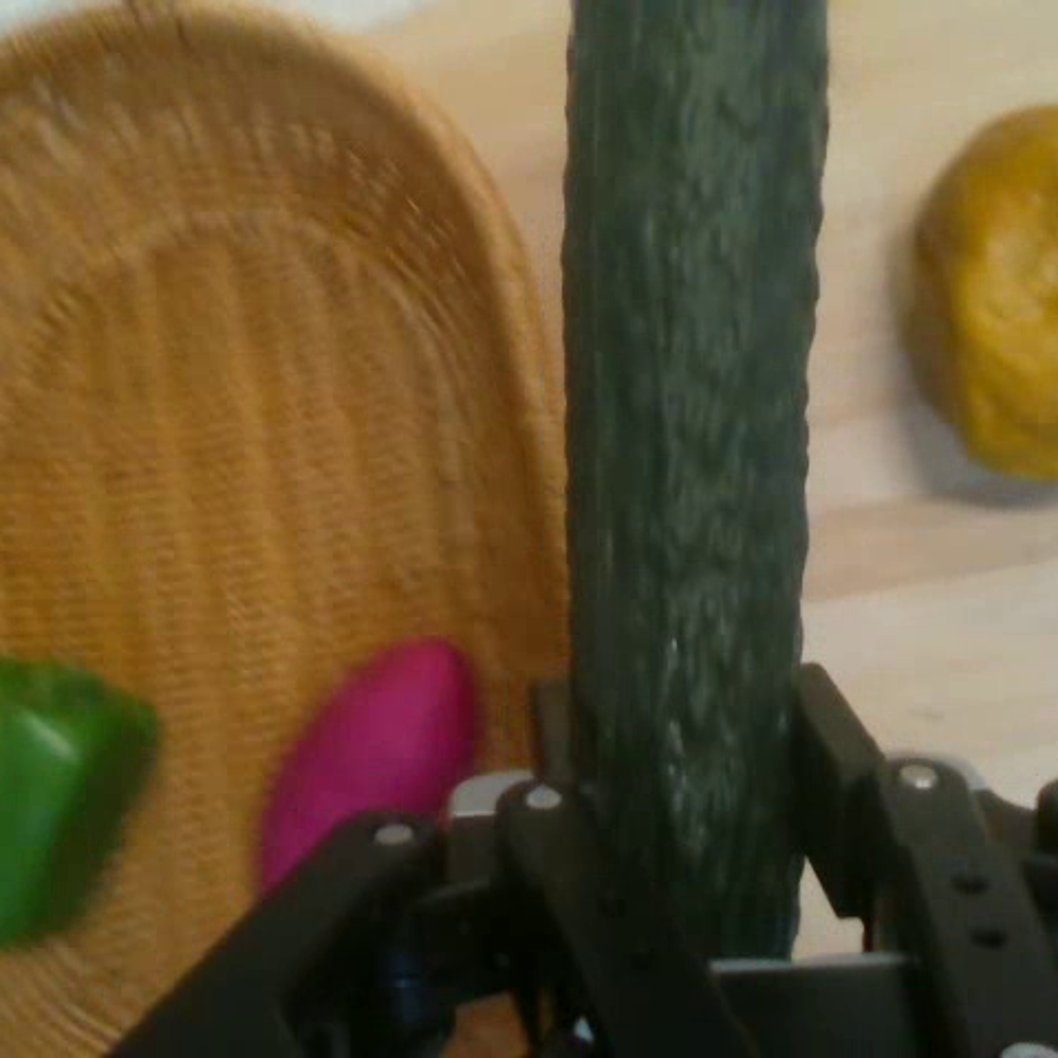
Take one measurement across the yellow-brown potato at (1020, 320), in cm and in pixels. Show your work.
Actual size ≈ 9.0 cm
Edges: (1020, 109), (1020, 477)
Size in pixels = 477 − 109 = 368 px
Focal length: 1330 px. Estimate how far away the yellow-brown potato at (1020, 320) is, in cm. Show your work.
Distance from the camera = focal length × actual size ÷ size in pixels = 1330 × 9.0 ÷ 368 = 32.5 cm
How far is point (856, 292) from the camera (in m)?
0.367
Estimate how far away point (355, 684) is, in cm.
36.1
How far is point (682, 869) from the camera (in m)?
0.158
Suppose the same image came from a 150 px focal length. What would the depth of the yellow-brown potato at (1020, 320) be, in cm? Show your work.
Distance from the camera = focal length × actual size ÷ size in pixels = 150 × 9.0 ÷ 368 = 3.7 cm
